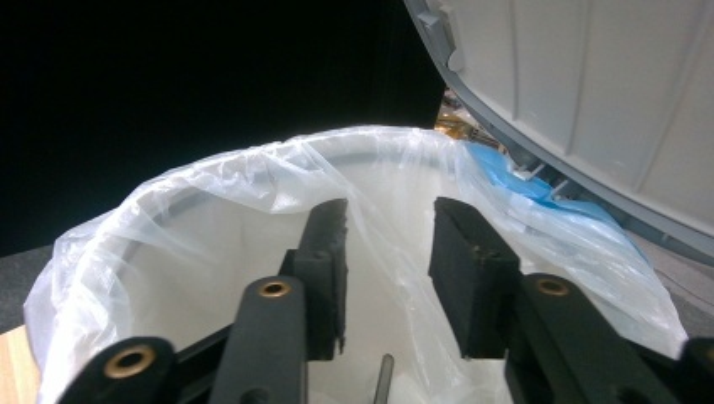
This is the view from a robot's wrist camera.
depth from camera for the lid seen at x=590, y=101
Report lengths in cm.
about 13.9 cm
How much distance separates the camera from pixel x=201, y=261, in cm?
about 18.5 cm
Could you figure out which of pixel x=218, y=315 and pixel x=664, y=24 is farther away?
pixel x=218, y=315
